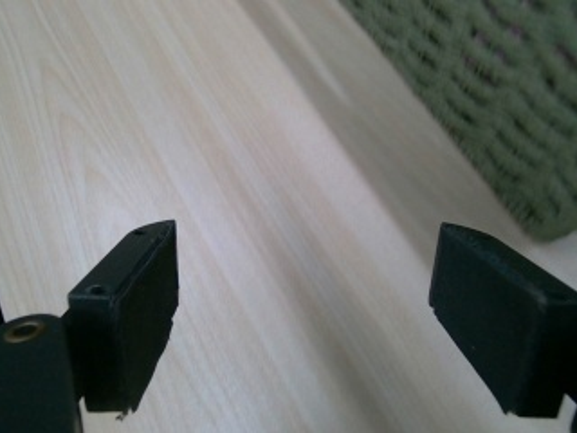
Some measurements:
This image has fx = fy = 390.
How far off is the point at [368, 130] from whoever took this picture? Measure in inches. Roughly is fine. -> It's 7 inches away.
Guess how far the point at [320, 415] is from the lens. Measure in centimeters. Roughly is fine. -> It's about 15 centimeters away.
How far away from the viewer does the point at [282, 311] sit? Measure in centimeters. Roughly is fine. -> Roughly 17 centimeters from the viewpoint.
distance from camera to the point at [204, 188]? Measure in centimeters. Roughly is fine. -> 19 centimeters.
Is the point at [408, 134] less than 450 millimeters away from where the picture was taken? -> Yes
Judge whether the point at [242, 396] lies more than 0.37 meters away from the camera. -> No
